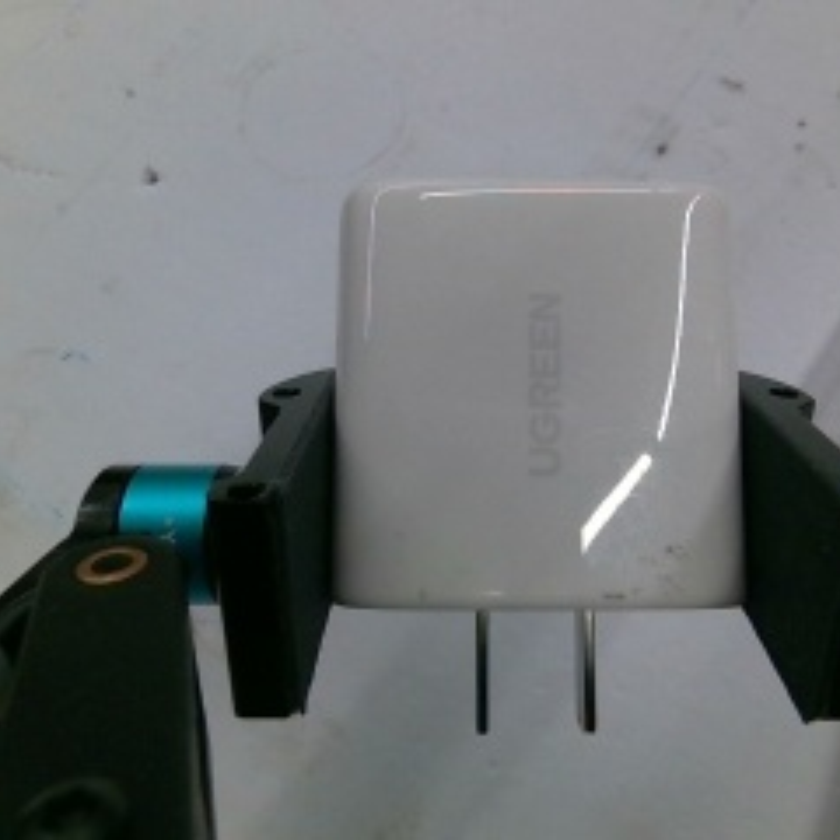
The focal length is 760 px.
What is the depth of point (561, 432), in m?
0.093
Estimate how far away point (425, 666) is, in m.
0.179
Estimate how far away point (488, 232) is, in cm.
9.6
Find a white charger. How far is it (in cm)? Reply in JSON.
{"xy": [537, 477], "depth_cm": 9.3}
